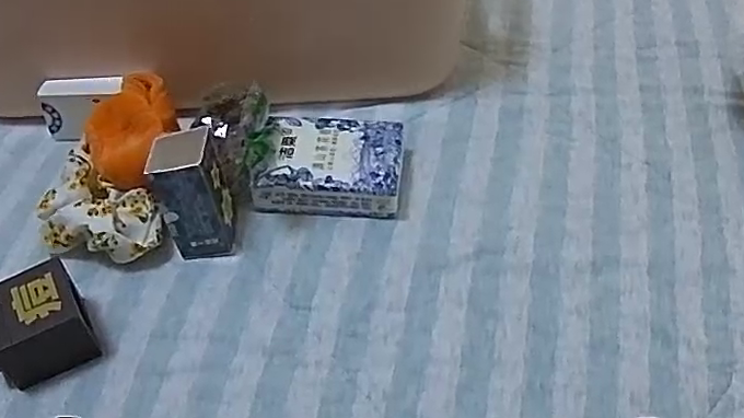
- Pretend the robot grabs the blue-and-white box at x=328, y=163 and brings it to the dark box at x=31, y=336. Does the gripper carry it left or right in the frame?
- left
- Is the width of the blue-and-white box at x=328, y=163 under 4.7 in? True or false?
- true
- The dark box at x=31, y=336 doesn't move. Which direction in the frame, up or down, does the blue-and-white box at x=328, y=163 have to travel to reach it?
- down
